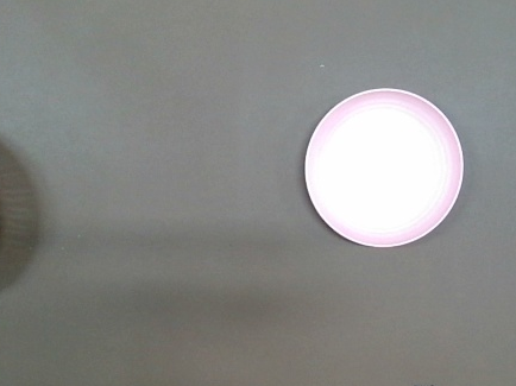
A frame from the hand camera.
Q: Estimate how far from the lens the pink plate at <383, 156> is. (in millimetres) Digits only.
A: 584
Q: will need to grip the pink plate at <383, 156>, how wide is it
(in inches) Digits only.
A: 7.7
